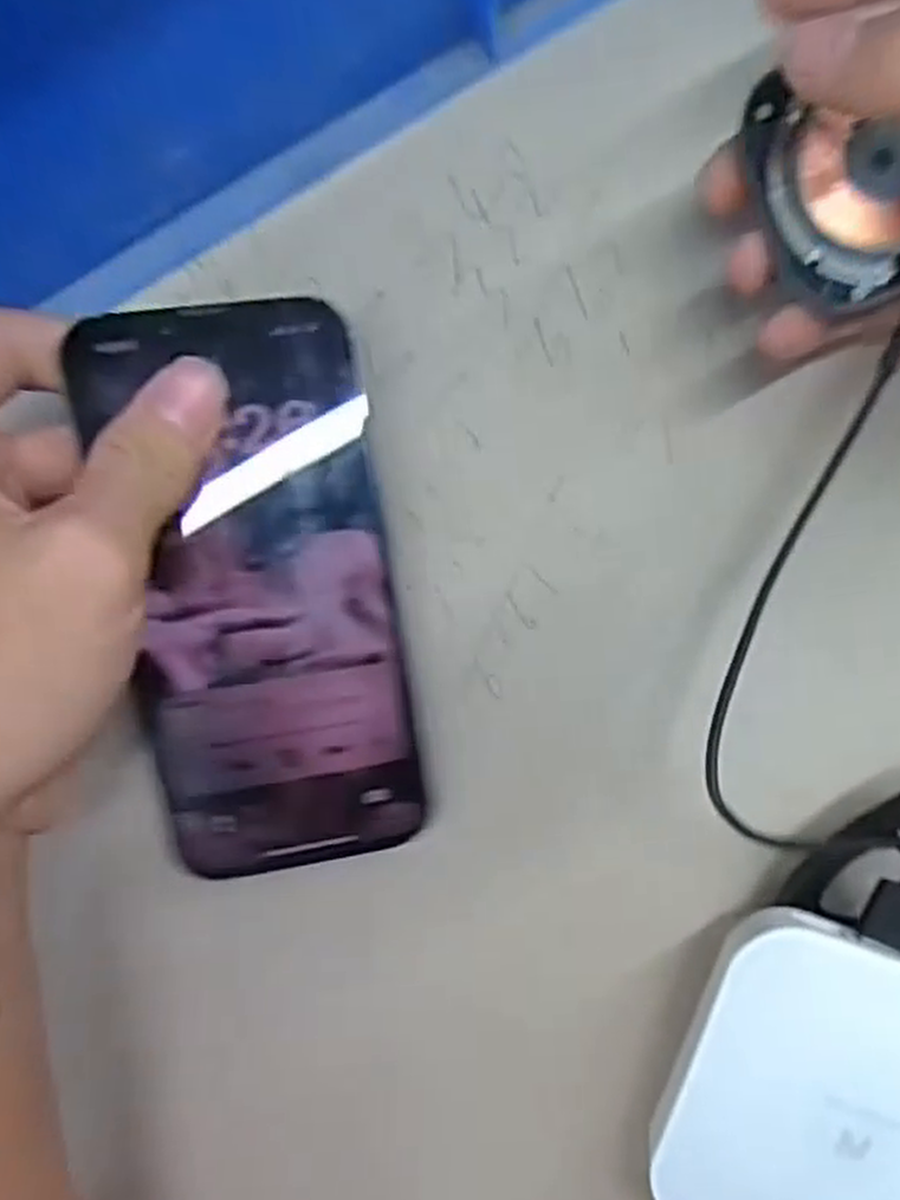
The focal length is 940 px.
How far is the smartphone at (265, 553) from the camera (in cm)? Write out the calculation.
Edges: (200, 304), (315, 864)
Actual size across the line of sight ≈ 15.0 cm
Apparent size = √((315 − 200)² + (864 − 304)²) = 572 px
Depth = focal length × actual size ÷ apparent size = 940 × 15.0 ÷ 572 = 24.7 cm
